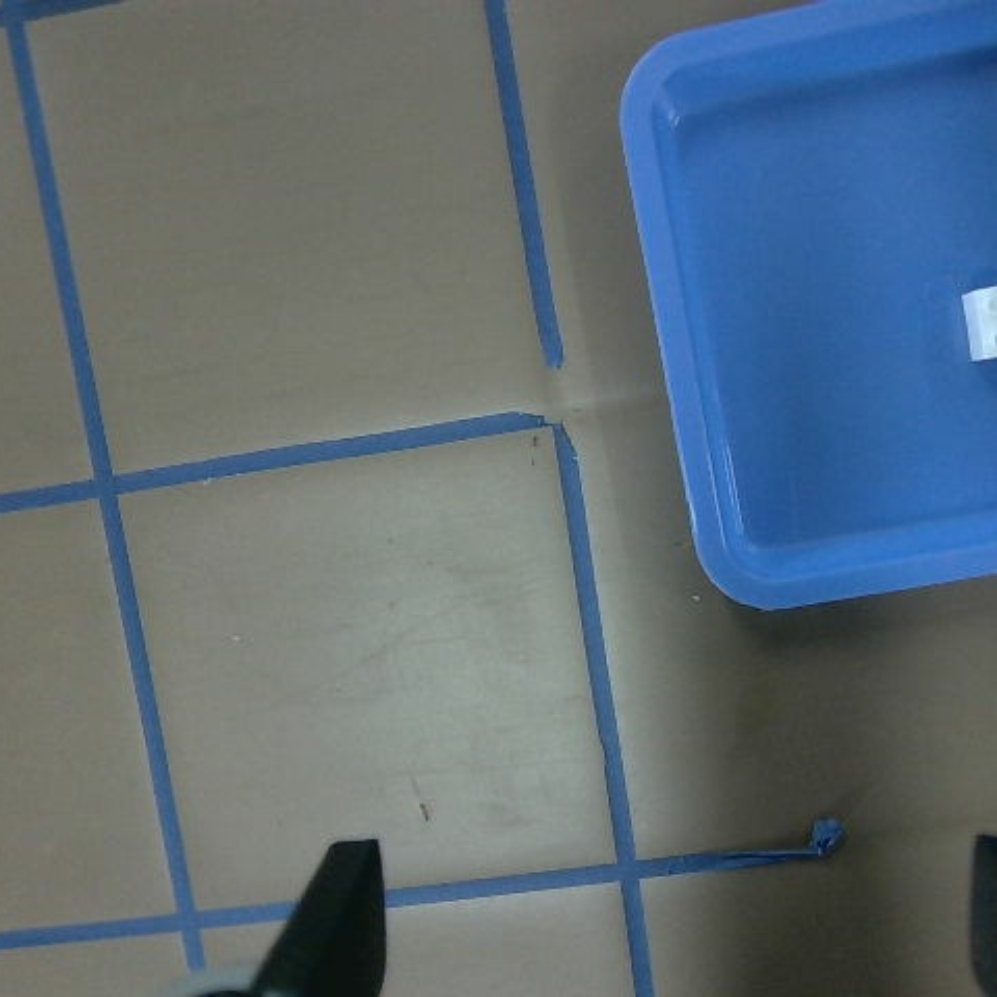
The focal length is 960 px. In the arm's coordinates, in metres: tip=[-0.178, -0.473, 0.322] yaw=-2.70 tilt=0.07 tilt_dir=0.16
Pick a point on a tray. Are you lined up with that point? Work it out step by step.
Tray: at (873, 250)
Where the gripper would land: (674, 558)
Offset right in the picture: about 0.098 m
Offset up in the picture: about 0.151 m
Picture right, in the arm's axes = (cos(yaw), sin(yaw)) = (cos(-2.70), sin(-2.70)) = (-0.904, -0.427)
Picture up, in the arm's axes = (-sin(yaw), cos(yaw)) = (0.427, -0.904)
Move = offset right * picture right + offset up * picture up = 0.098 * (-0.904, -0.427) + 0.151 * (0.427, -0.904) = (-0.024, -0.178) m
Goal = tip + move = (-0.178, -0.473) + (-0.024, -0.178) = (-0.202, -0.651) m
Distance to move = sqrt((-0.024)^2 + (-0.178)^2) = 0.180 m
Lined up (within 0.02 m)? 0.180 >= 0.02, so no
